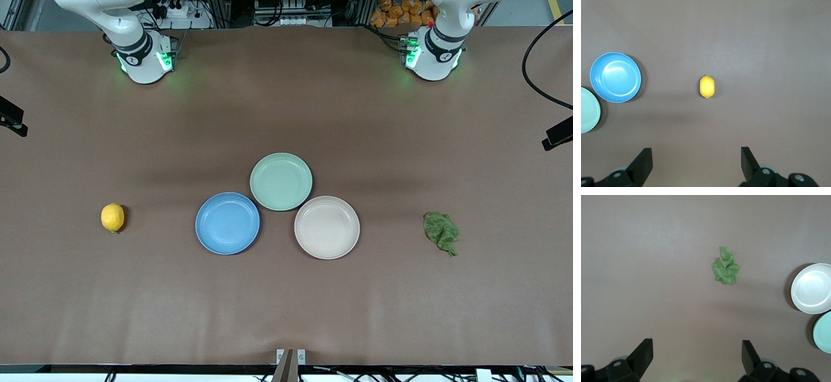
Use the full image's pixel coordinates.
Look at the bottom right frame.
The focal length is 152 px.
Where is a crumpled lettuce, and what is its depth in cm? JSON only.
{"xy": [725, 268], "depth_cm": 57.4}
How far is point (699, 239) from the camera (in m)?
0.569
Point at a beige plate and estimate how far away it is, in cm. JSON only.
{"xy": [812, 288], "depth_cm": 58.6}
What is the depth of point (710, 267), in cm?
58.9
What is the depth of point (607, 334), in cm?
65.5
